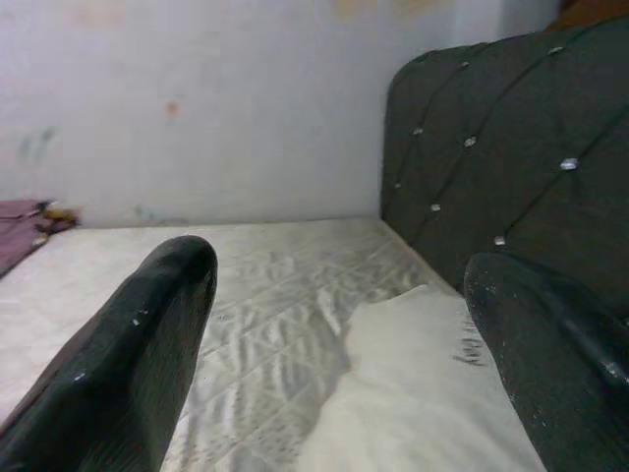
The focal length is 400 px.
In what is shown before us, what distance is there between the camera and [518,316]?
0.257 feet

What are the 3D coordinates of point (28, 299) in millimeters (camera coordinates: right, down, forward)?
(-630, 140, 870)

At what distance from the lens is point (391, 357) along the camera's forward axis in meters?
0.468

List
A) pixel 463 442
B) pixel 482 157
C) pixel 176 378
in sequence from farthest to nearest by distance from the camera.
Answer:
pixel 482 157
pixel 463 442
pixel 176 378

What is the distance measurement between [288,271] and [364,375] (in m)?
0.574

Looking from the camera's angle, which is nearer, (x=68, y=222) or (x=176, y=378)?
(x=176, y=378)

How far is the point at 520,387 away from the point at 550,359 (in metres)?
0.016

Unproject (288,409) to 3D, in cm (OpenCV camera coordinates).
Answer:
(-4.3, 25.8, 59.2)

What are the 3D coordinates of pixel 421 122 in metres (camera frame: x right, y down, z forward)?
(0.268, -0.292, 1.039)

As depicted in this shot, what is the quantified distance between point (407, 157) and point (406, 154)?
0.012m

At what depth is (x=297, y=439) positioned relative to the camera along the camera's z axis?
0.542m

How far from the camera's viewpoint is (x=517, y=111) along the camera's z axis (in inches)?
26.85

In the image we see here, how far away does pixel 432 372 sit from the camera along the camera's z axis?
427 millimetres

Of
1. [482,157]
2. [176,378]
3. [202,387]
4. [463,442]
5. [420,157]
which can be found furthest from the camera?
[420,157]

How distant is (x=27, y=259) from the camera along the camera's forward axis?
105.6 cm

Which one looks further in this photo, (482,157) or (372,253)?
(372,253)

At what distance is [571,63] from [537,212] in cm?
22.2

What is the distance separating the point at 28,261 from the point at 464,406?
1124 mm

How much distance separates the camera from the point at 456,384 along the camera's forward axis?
40.5cm

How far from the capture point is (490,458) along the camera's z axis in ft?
1.077

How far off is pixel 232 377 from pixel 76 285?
0.515 meters

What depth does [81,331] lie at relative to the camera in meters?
0.063

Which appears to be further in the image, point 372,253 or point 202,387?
point 372,253
